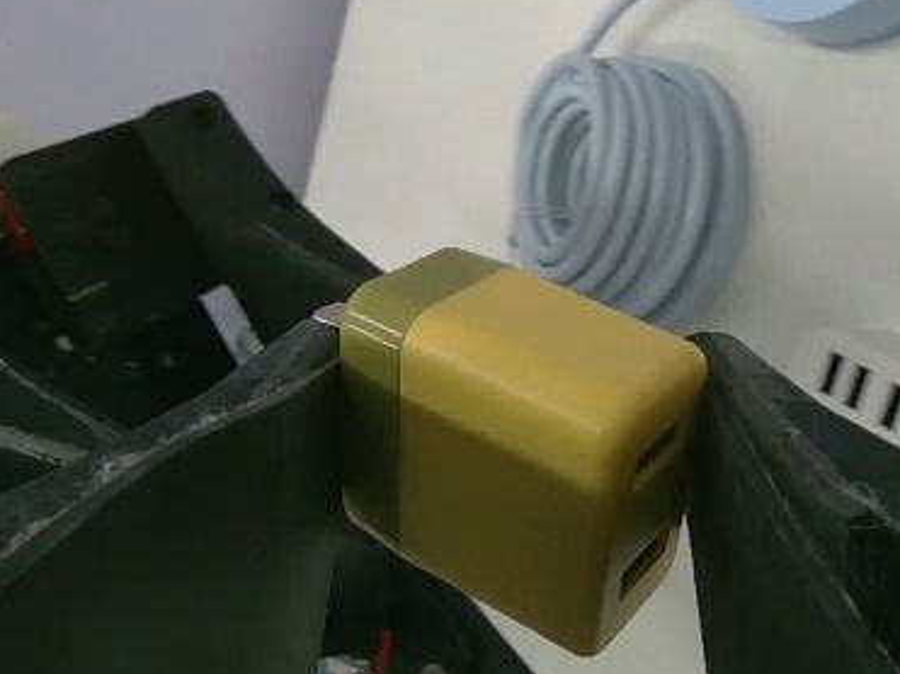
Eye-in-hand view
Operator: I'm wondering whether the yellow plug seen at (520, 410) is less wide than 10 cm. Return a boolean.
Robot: True
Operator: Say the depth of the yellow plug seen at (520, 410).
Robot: About 4.4 in
